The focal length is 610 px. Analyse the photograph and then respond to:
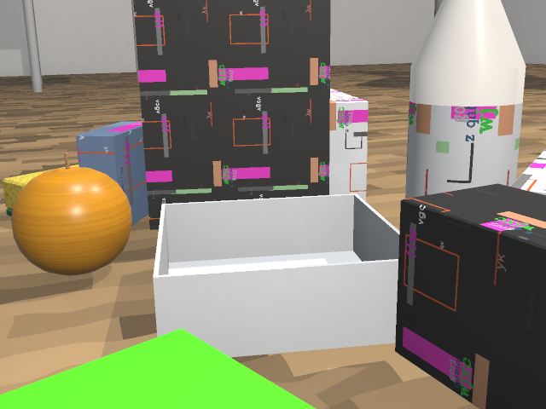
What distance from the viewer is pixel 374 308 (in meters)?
0.296

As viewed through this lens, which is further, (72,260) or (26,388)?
(72,260)

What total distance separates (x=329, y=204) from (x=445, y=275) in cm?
16.8

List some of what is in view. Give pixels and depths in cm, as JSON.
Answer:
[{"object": "tray", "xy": [281, 293], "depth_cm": 28.7}]

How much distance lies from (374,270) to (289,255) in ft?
0.440

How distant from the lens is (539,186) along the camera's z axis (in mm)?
297

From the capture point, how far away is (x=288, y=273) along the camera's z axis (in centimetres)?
28.5

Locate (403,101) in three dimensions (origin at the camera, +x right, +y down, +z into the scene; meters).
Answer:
(0.308, -0.243, 1.448)

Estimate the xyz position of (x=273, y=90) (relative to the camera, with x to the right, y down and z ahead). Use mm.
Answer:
(0, -88, 472)

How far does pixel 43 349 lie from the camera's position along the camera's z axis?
0.990ft

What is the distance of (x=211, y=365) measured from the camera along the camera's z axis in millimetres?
236

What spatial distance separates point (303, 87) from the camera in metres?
0.473

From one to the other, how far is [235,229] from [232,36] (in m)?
0.151

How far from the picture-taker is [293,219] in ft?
1.359

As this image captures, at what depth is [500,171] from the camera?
0.319 metres

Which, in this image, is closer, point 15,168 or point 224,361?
point 224,361

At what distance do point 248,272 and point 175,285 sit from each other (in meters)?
0.034

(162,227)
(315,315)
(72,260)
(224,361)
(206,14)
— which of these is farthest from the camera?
(206,14)
